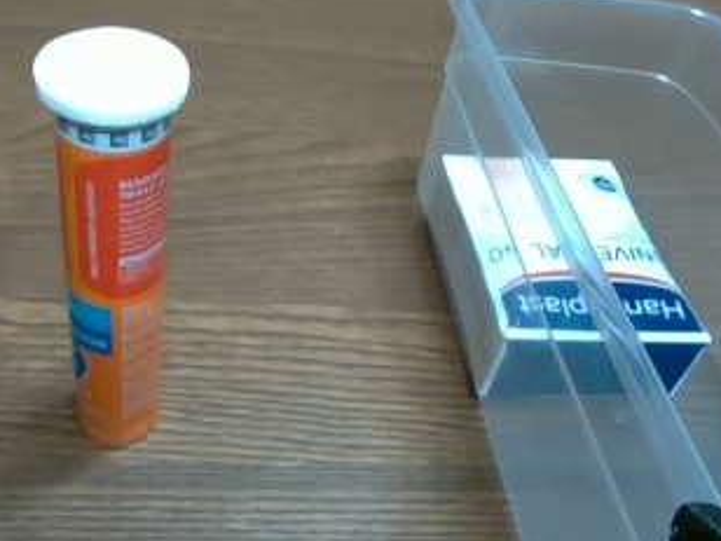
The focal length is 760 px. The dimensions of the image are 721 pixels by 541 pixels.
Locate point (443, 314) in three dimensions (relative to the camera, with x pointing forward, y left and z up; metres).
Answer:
(0.324, -0.034, -0.019)

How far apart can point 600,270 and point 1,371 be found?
200 millimetres

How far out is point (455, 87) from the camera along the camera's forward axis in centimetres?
33.2

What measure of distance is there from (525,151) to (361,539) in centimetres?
13.5

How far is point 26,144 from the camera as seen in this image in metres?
0.35

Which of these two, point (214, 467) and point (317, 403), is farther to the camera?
point (317, 403)

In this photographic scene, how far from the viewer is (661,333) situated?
277 millimetres

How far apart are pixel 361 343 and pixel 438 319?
1.50 inches

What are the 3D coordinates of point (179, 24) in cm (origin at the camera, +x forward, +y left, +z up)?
(45.1, 11.0, 14.9)

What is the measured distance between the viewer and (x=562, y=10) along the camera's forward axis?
337mm

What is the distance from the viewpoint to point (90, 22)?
43.4 centimetres

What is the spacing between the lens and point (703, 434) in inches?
12.06

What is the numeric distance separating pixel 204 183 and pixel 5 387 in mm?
137

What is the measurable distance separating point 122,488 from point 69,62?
0.14m

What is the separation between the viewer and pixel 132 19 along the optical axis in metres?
0.44

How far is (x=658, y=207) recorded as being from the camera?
41.3cm

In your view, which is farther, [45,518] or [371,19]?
[371,19]

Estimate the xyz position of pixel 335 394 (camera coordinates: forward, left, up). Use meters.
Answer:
(0.282, 0.010, -0.046)

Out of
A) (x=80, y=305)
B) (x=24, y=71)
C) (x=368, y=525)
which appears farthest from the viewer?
(x=24, y=71)

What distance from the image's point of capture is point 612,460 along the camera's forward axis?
0.677 feet

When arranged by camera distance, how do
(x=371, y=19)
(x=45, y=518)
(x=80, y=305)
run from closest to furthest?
(x=80, y=305) < (x=45, y=518) < (x=371, y=19)

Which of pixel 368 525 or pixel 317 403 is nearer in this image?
pixel 368 525

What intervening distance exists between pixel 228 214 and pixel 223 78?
115mm
